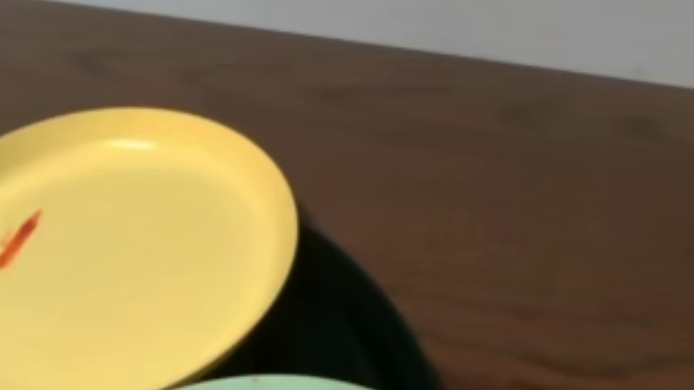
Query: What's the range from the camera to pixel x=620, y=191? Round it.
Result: About 46 cm.
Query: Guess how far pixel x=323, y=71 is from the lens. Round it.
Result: Somewhere near 57 cm.
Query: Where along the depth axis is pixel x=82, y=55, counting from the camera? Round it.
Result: Close to 56 cm.
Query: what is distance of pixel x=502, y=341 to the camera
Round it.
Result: Pixel x=502, y=341 sits about 35 cm away.
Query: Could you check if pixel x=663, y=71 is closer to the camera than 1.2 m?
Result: Yes.
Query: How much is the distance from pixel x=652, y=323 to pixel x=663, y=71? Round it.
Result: About 29 cm apart.
